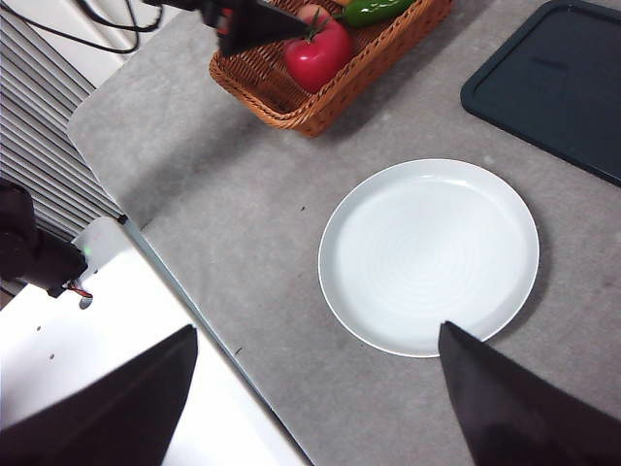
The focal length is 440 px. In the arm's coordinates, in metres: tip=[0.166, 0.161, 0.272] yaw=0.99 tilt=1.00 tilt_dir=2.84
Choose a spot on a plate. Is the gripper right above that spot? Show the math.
Plate: at (430, 245)
Going straight down, the gripper lands at: (450, 446)
Offset right in the picture: about 0.010 m (measured in the arm's xy plane; from this camera angle, the point appears left of the landing spot)
Offset up in the picture: about 0.160 m
Picture right, in the arm's axes = (cos(yaw), sin(yaw)) = (cos(0.99), sin(0.99)) = (0.549, 0.836)
Picture up, in the arm's axes = (-sin(yaw), cos(yaw)) = (-0.836, 0.549)
Move = offset right * picture right + offset up * picture up = 0.010 * (0.549, 0.836) + 0.160 * (-0.836, 0.549) = (-0.128, 0.096) m
Goal = tip + move = (0.166, 0.161) + (-0.128, 0.096) = (0.038, 0.257) m
Length of the move = sqrt((-0.128)^2 + 0.096^2) = 0.160 m
Lined up (within 0.02 m)? 0.160 >= 0.02, so no
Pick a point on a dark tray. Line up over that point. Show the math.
Dark tray: at (548, 87)
Going straight down, the gripper lands at: (450, 446)
Offset right in the picture: about 0.141 m
Offset up in the picture: about 0.299 m
Picture right, in the arm's axes = (cos(yaw), sin(yaw)) = (cos(0.99), sin(0.99)) = (0.549, 0.836)
Picture up, in the arm's axes = (-sin(yaw), cos(yaw)) = (-0.836, 0.549)
Move = offset right * picture right + offset up * picture up = 0.141 * (0.549, 0.836) + 0.299 * (-0.836, 0.549) = (-0.173, 0.282) m
Goal = tip + move = (0.166, 0.161) + (-0.173, 0.282) = (-0.007, 0.443) m
Length of the move = sqrt((-0.173)^2 + 0.282^2) = 0.331 m
Lined up already (within 0.02 m)? 0.331 >= 0.02, so no
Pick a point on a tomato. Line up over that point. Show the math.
Tomato: at (315, 57)
Going straight down, the gripper lands at: (450, 446)
Offset right in the picture: about -0.068 m
Offset up in the picture: about 0.360 m
Picture right, in the arm's axes = (cos(yaw), sin(yaw)) = (cos(0.99), sin(0.99)) = (0.549, 0.836)
Picture up, in the arm's axes = (-sin(yaw), cos(yaw)) = (-0.836, 0.549)
Move = offset right * picture right + offset up * picture up = -0.068 * (0.549, 0.836) + 0.360 * (-0.836, 0.549) = (-0.338, 0.141) m
Goal = tip + move = (0.166, 0.161) + (-0.338, 0.141) = (-0.172, 0.302) m
Length of the move = sqrt((-0.338)^2 + 0.141^2) = 0.366 m
Lined up already (within 0.02 m)? 0.366 >= 0.02, so no
